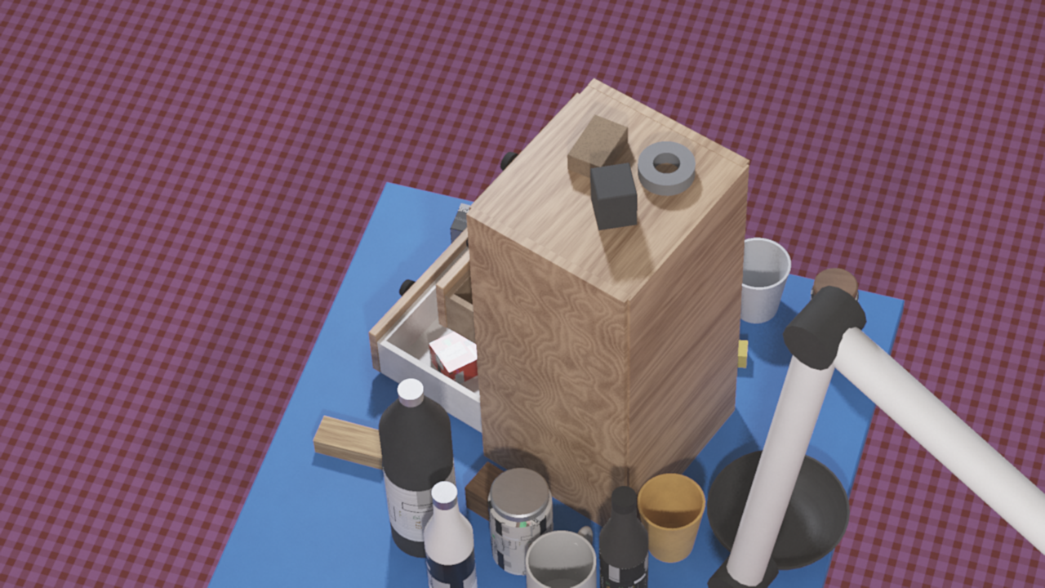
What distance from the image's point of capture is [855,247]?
4.823m

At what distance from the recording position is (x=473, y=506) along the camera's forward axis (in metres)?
3.520

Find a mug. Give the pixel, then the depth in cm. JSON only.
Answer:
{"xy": [562, 560], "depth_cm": 342.7}

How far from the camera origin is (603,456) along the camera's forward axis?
3.379 metres

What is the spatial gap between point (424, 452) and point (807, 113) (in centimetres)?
189.5

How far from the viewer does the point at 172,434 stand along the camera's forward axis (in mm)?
4625

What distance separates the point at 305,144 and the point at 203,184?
20.2 cm

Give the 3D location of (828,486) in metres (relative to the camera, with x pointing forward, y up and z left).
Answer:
(3.502, -0.245, -0.390)

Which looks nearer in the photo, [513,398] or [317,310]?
[513,398]

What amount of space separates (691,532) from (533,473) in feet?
0.697

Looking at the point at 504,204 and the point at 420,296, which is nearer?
the point at 504,204

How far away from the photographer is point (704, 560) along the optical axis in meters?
3.477

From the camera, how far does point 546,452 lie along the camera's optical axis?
11.368ft

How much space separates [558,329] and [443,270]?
0.463m

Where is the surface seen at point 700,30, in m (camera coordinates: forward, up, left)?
(5.143, 0.493, -0.333)

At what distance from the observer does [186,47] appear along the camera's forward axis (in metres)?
5.155

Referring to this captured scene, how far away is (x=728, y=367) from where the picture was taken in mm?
3509

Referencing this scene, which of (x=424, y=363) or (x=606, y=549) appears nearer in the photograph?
(x=606, y=549)
